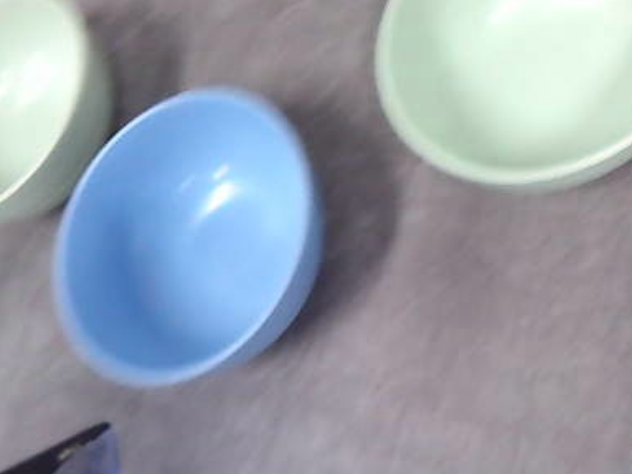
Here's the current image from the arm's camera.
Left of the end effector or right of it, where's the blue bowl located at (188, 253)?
left
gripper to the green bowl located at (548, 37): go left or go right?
right
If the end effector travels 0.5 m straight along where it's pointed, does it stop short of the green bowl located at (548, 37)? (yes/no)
no
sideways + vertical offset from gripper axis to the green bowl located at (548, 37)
right: 0.080 m; up: 0.061 m
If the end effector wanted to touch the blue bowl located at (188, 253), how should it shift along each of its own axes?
left: 0.100 m; down: 0.047 m; forward: 0.261 m
